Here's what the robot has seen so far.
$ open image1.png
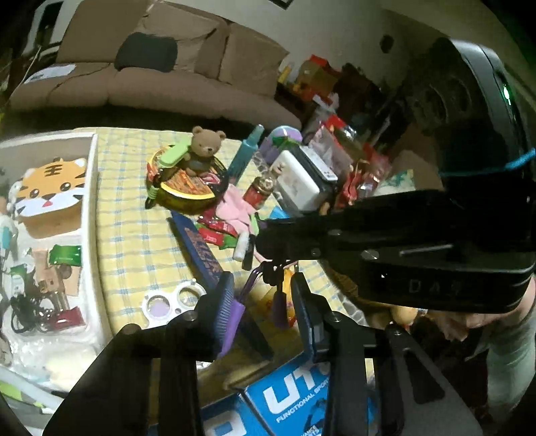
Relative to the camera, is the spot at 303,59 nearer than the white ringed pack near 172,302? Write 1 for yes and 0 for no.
0

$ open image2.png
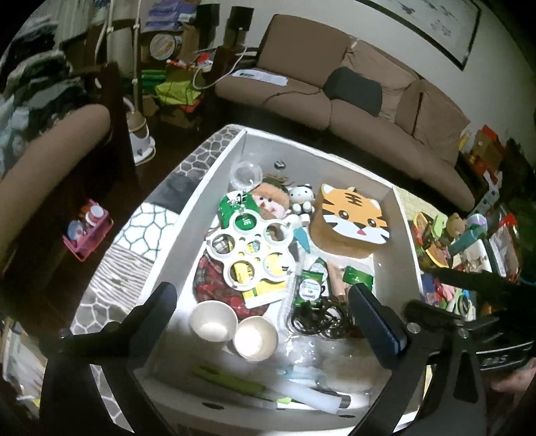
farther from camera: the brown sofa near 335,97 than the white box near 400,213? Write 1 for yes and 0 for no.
1

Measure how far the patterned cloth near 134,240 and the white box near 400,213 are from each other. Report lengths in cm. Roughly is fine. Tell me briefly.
44 cm or so.

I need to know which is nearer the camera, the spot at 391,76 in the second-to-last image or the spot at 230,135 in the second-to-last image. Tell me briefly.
the spot at 230,135 in the second-to-last image

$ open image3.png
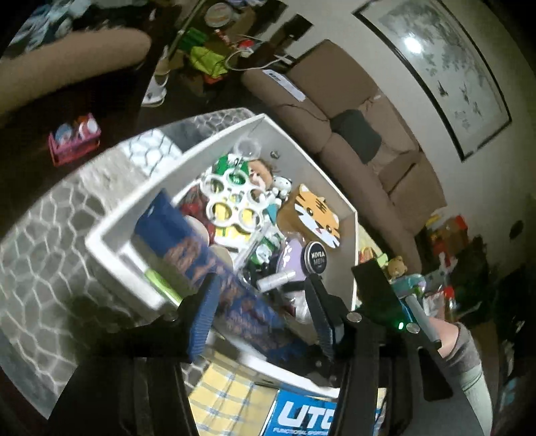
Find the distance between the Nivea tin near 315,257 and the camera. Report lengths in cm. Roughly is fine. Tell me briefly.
Close to 32 cm.

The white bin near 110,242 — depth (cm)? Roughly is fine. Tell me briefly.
The white bin near 110,242 sits about 14 cm away.

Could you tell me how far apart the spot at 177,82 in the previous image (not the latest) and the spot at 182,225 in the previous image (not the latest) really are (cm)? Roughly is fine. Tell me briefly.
It comes to 121 cm.

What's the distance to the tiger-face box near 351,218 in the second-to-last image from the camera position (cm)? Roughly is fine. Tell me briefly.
Its depth is about 32 cm.

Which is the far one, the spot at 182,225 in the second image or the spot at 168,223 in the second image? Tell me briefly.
Probably the spot at 168,223 in the second image.

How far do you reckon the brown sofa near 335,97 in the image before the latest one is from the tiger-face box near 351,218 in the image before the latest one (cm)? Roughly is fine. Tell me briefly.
About 111 cm, straight-line.

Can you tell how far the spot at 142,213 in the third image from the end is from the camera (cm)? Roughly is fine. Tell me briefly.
31 cm.

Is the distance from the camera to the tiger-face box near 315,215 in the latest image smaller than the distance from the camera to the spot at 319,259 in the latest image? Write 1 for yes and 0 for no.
0

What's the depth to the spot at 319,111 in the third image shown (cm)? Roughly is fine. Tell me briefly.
Around 126 cm.

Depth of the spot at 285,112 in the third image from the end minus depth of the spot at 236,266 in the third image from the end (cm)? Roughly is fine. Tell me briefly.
Approximately 99 cm.

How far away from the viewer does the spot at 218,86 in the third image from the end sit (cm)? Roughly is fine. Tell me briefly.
Roughly 110 cm from the viewpoint.

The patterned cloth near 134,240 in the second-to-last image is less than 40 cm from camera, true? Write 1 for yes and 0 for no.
1

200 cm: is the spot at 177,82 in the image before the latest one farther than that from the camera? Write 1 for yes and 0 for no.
0

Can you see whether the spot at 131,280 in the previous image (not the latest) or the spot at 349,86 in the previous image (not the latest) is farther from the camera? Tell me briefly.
The spot at 349,86 in the previous image (not the latest) is the more distant one.

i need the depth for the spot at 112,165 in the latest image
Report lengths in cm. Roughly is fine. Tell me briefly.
About 24 cm.

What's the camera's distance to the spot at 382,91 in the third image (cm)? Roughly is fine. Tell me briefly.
I'd estimate 123 cm.

